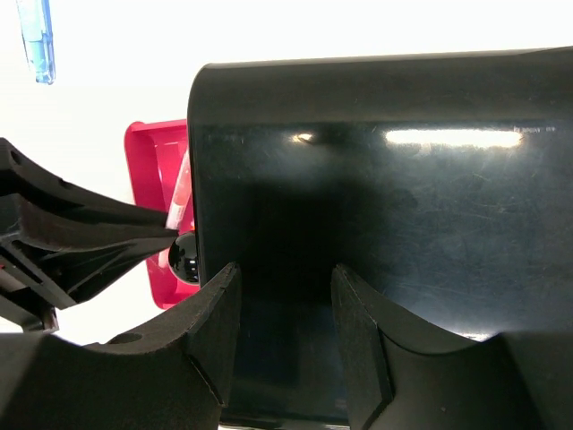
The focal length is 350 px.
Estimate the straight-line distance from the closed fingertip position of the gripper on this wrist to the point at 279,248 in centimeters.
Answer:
1.0

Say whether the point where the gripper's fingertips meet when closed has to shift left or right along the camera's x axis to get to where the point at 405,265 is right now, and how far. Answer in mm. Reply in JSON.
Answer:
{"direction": "right", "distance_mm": 49}

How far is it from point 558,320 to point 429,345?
0.115 m

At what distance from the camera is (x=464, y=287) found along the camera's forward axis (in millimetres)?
144

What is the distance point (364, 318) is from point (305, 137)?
7.7 centimetres

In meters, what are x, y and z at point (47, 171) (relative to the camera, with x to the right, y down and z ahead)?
(-0.134, -0.026, 0.190)

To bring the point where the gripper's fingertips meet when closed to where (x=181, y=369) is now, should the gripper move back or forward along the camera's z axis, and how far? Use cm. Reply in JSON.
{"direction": "back", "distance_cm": 8.3}

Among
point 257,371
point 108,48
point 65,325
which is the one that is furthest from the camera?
point 65,325

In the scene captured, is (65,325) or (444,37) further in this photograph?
(65,325)

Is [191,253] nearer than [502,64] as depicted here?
No

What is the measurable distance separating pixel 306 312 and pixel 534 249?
95mm

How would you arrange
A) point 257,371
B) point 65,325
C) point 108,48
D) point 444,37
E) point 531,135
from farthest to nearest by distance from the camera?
point 65,325
point 108,48
point 444,37
point 257,371
point 531,135

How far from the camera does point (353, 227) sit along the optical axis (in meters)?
0.144

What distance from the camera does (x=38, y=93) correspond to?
1.114 ft

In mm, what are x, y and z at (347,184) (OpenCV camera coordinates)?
(22, -14, 140)

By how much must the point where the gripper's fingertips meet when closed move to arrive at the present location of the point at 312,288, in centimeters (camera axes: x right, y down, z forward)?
(1.1, 0.8, 0.4)

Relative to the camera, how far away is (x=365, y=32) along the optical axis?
28.8 cm

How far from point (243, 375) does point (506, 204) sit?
13.7 centimetres

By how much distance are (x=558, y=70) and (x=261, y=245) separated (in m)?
0.133

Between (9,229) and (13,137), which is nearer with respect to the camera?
(9,229)

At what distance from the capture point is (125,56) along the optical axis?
12.57 inches

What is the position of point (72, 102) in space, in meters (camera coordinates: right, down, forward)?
(-0.214, -0.113, 0.337)

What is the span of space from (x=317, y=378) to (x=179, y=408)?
0.110 metres

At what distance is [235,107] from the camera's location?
14.2cm

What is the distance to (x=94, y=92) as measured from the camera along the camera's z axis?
1.087 feet

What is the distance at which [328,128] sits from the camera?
0.450ft

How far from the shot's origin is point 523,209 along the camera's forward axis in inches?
5.31
